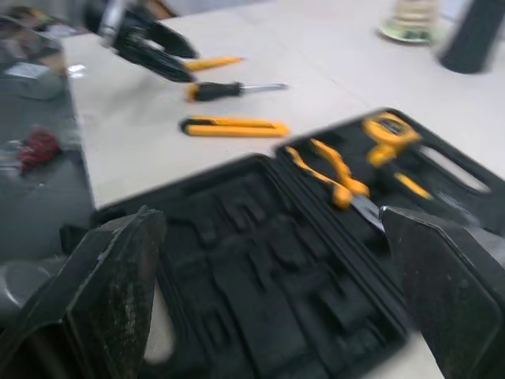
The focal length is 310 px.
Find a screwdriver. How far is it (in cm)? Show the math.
Position in the image: (199, 91)
Endpoints: (186, 93), (278, 83)
Span in the image = sqrt((278 - 186)^2 + (93 - 83)^2) = 93 px
Actual span: about 14.6 cm
Distance from the camera = focal length * actual span / span in the image = 310 * 14.6 / 93 = 48.7 cm
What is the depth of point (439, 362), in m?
0.070
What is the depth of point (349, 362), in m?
0.217
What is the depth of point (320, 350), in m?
0.222
